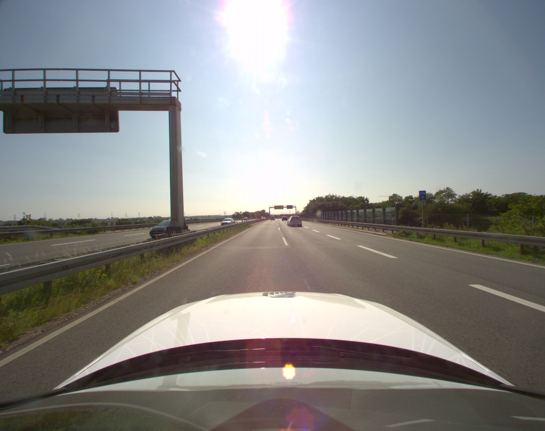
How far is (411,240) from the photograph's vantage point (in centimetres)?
1233

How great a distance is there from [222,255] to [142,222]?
28.6 metres

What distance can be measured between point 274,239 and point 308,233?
5697mm

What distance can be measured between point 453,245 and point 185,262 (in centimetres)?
1204

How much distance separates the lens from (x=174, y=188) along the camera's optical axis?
29.7 feet

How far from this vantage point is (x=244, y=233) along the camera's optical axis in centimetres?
1783

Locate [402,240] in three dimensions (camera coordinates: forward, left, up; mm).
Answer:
(12459, -7693, -1584)

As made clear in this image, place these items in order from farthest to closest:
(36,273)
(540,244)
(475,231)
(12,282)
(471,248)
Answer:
(475,231) → (471,248) → (540,244) → (36,273) → (12,282)

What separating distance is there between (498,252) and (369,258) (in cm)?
555

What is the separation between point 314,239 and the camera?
1320 centimetres

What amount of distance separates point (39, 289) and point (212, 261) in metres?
3.86

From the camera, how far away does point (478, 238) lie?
8798mm

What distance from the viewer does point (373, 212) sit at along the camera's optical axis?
20.8 metres

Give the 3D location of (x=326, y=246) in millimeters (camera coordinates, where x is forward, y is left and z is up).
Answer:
(10073, -2479, -1563)

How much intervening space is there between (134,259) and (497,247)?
533 inches

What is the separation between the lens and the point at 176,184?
905 cm

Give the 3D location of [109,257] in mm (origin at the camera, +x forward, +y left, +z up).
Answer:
(4753, 3885, -987)

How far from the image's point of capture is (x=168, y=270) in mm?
5884

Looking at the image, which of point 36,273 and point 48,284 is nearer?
point 36,273

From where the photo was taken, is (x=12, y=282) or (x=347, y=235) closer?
(x=12, y=282)

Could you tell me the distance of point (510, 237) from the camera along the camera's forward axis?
7.65m

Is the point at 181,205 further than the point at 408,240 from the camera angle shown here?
No

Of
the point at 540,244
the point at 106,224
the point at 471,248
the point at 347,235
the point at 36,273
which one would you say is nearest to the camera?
the point at 36,273
